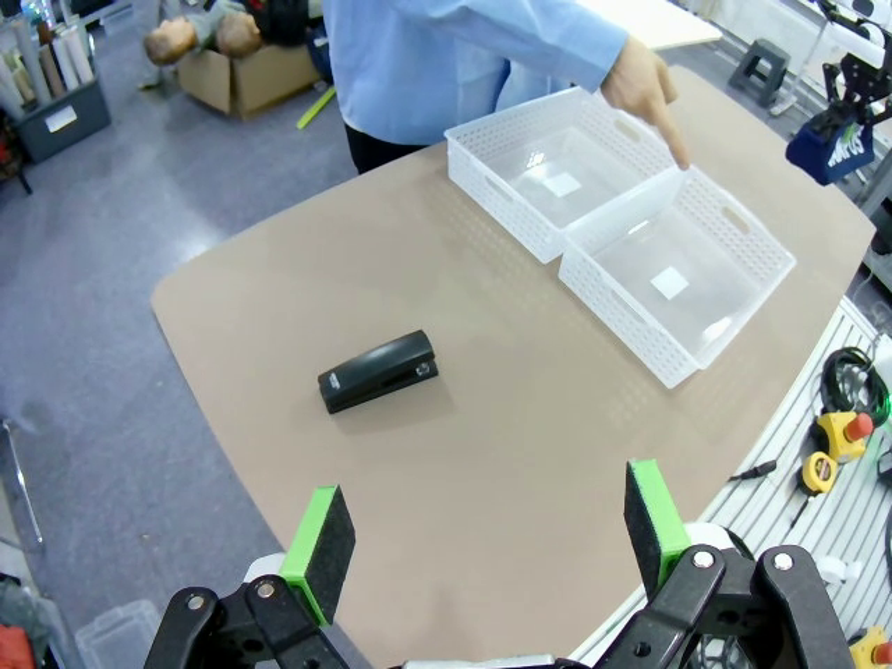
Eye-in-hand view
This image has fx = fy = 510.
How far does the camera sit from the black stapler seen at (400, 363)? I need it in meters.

Approximately 0.479 m.

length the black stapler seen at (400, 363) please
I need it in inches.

About 4.5 in.

